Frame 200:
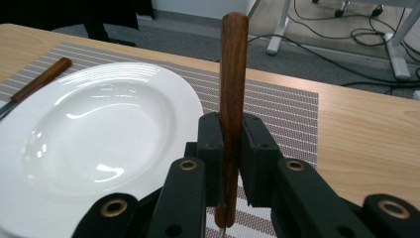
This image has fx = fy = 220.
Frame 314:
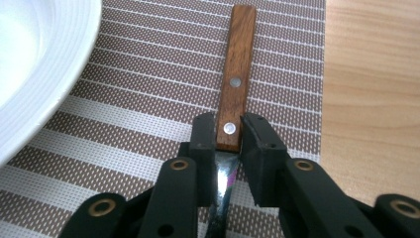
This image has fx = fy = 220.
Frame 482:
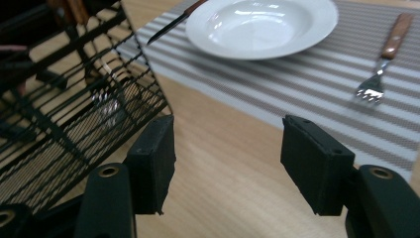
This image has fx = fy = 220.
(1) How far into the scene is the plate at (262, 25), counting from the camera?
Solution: 340 millimeters
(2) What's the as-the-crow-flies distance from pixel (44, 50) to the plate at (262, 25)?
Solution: 423 millimeters
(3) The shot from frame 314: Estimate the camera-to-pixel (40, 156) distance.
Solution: 106 millimeters
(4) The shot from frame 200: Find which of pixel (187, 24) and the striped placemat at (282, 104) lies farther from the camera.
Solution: pixel (187, 24)
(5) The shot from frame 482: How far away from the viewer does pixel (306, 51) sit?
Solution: 289 millimeters
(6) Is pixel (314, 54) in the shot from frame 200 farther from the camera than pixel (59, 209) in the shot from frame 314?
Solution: yes
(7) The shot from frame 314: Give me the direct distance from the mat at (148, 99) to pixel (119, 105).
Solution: 16 millimeters
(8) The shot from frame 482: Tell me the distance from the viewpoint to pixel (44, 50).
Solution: 427 millimeters
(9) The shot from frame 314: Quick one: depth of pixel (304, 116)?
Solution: 116 millimeters
